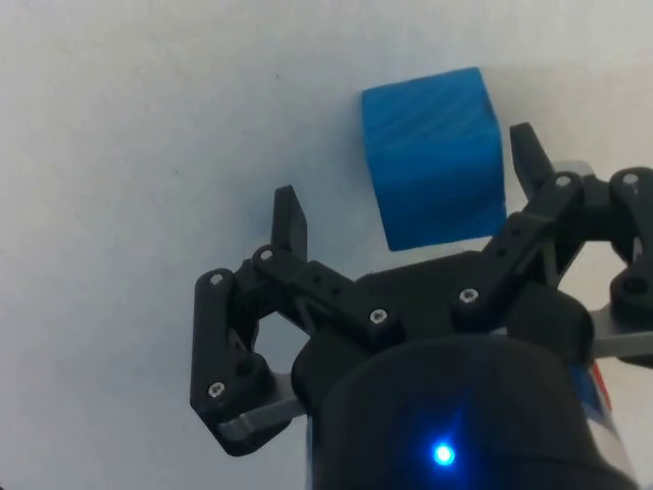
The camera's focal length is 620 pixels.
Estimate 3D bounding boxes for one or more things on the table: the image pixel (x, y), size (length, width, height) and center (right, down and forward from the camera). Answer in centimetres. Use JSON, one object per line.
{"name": "blue cube", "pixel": [434, 145], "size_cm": [4.8, 4.7, 5.3], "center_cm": [4.3, -3.6, 25.4]}

